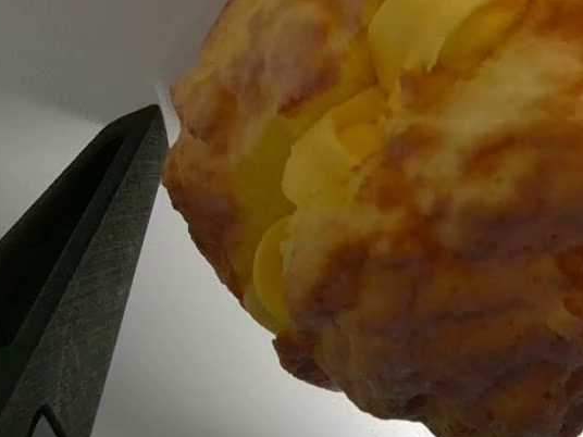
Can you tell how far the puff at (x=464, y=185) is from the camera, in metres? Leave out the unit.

0.069

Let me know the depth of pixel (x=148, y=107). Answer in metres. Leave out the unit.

0.127

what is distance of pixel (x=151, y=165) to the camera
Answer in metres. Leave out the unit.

0.123

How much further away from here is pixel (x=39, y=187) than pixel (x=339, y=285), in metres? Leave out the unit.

0.070

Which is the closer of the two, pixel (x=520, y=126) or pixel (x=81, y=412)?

pixel (x=520, y=126)

